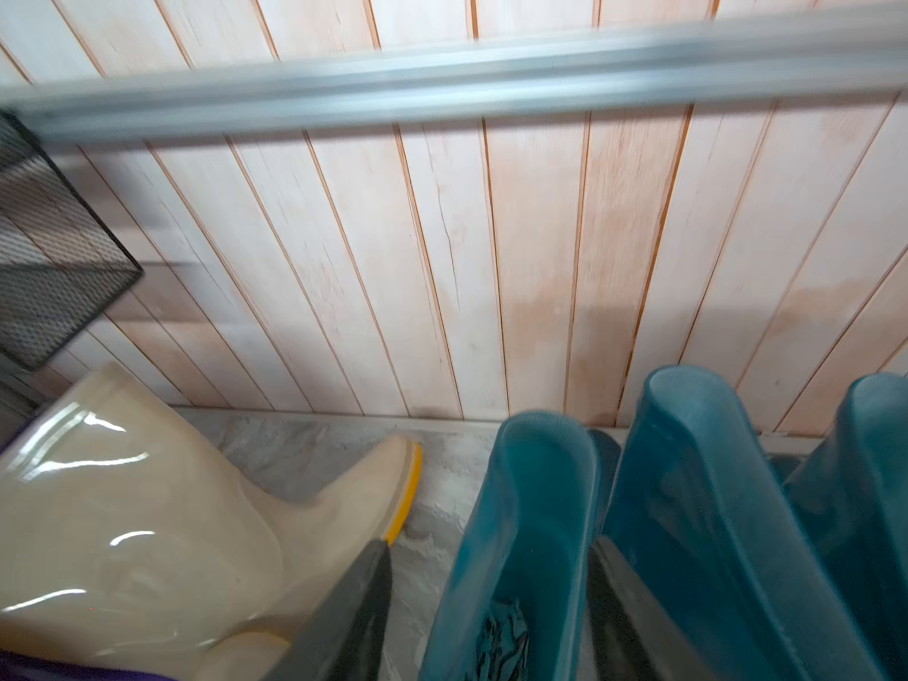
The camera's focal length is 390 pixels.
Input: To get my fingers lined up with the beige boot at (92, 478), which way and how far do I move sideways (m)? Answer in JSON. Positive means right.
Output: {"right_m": -0.276}
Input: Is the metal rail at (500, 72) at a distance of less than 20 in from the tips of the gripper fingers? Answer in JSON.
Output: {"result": true}
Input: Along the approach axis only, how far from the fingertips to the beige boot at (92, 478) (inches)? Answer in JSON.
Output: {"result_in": 5.2}
